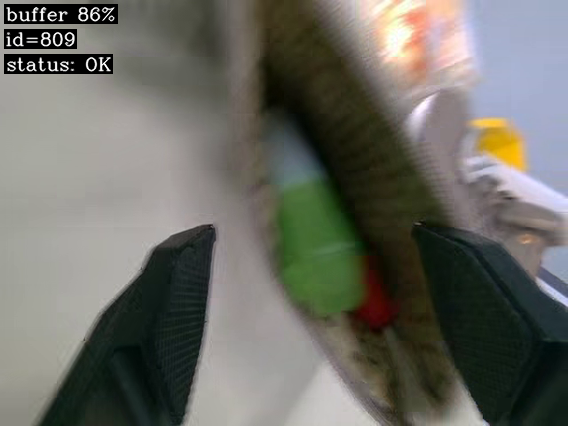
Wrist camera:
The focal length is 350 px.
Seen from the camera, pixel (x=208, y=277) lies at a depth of 3.8 in.
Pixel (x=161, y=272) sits 2.7 in from the camera.
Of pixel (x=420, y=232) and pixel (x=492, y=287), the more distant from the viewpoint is pixel (x=420, y=232).
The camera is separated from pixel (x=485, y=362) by 2.7 in.
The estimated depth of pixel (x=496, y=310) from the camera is 2.5 in.
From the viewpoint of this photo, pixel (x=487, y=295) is 2.6 in away.
